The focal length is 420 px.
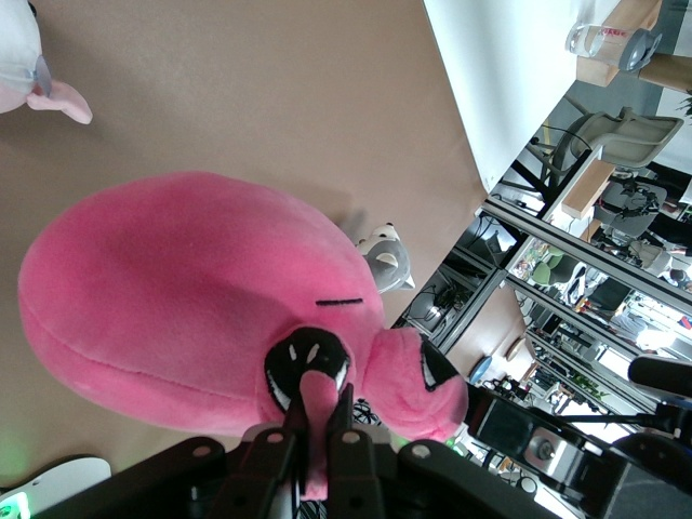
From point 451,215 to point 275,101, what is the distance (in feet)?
2.087

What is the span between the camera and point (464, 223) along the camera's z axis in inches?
45.38

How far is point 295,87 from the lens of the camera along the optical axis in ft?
1.900

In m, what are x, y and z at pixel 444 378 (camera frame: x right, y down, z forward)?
(0.044, 0.052, 0.191)

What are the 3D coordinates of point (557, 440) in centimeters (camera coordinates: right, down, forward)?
(13.3, 11.3, 26.6)

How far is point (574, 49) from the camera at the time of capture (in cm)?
103.3

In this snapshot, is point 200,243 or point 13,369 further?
point 13,369

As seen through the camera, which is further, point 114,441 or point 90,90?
point 114,441

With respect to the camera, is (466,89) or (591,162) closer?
(466,89)

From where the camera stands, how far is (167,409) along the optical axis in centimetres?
15.8

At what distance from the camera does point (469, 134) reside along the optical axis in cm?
94.3

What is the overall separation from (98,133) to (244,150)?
0.182 metres

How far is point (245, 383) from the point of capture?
164 millimetres

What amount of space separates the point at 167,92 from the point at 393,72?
0.375 metres

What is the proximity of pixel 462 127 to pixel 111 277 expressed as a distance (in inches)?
34.42

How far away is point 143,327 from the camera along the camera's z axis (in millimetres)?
159

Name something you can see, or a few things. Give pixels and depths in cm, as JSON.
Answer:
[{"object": "toy", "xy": [183, 291], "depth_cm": 16.6}]

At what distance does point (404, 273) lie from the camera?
29.82 inches
